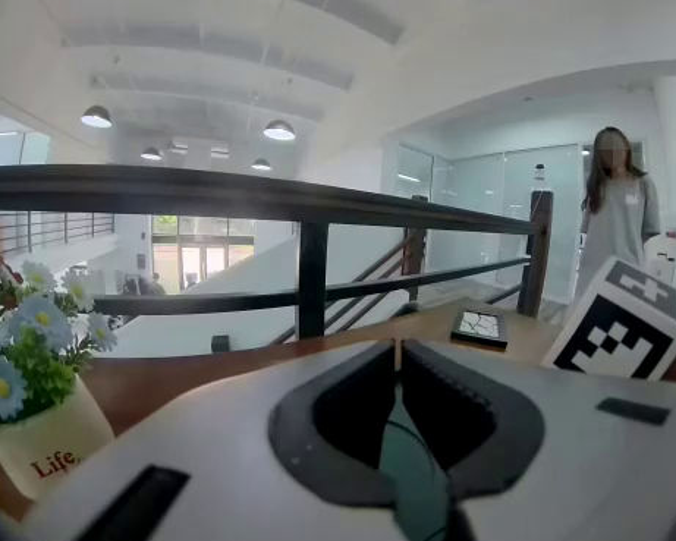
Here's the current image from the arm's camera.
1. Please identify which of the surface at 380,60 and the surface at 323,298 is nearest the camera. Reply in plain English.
Should be the surface at 323,298.
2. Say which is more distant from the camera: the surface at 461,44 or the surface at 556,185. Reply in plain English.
The surface at 556,185 is deeper.
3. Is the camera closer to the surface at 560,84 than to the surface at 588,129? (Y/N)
Y
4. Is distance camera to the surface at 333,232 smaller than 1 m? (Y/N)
N
